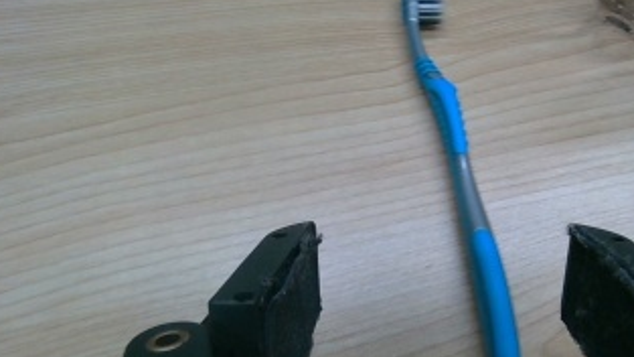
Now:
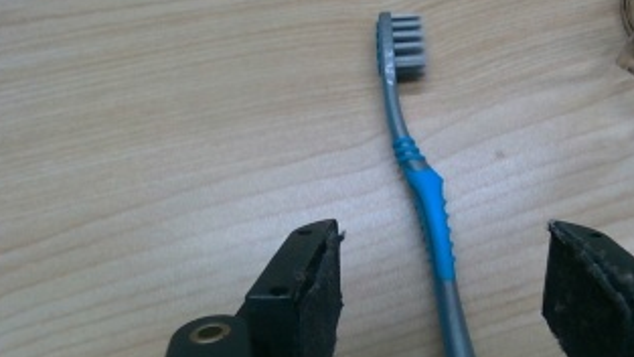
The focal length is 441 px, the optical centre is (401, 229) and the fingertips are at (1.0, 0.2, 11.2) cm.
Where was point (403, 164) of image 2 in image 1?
[423, 76]
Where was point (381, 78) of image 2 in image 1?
[405, 21]
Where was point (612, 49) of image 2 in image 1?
[592, 18]
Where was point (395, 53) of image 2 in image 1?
[419, 2]
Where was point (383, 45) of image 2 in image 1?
out of view
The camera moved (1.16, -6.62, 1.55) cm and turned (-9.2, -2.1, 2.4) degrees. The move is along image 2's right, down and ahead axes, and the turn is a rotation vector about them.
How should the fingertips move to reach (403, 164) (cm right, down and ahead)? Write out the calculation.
Match in image 1: (423, 76)
Lens distortion: small
Corrected for the turn = (423, 76) rotated by (9.2, 2.1, -2.4) degrees = (433, -10)
Disparity in y = -10 - 164 = -174 px
Pixels from centre = -10 - 229 = -239 px
Depth = (focal length * move down - pixels from centre * move ahead) / disparity = (441 * (-6.62) - (-239) * 1.55) / (-174) = (-2919.42 - (-370.45)) / (-174) = -2548.97 / (-174) = 14.6 cm
Right of the camera = (x - centre x) * depth / focal length = (403 - 401) * 14.6 / 441 = 0.1 cm
Down from the camera = (y - centre y) * depth / focal length = (164 - 229) * 14.6 / 441 = -2.2 cm
Offset = (right, down, depth) - fingertips = (0.1, -2.2, 14.6) - (1.0, 0.2, 11.2) = (-0.9, -2.4, 3.4) cm
Would the fingertips close on that exact spot? no
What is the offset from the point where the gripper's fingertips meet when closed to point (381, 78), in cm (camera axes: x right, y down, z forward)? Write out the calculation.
Match in image 1: (405, 21)
Lens distortion: small
Corrected for the turn = (405, 21) rotated by (9.2, 2.1, -2.4) degrees = (411, -74)
Disparity in y = -74 - 78 = -152 px
Pixels from centre = -74 - 229 = -303 px
Depth = (focal length * move down - pixels from centre * move ahead) / disparity = (441 * (-6.62) - (-303) * 1.55) / (-152) = (-2919.42 - (-469.65)) / (-152) = -2449.77 / (-152) = 16.1 cm
Right of the camera = (x - centre x) * depth / focal length = (381 - 401) * 16.1 / 441 = -0.7 cm
Down from the camera = (y - centre y) * depth / focal length = (78 - 229) * 16.1 / 441 = -5.5 cm
Offset = (right, down, depth) - fingertips = (-0.7, -5.5, 16.1) - (1.0, 0.2, 11.2) = (-1.7, -5.7, 4.9) cm
Would the fingertips close on that exact spot? no
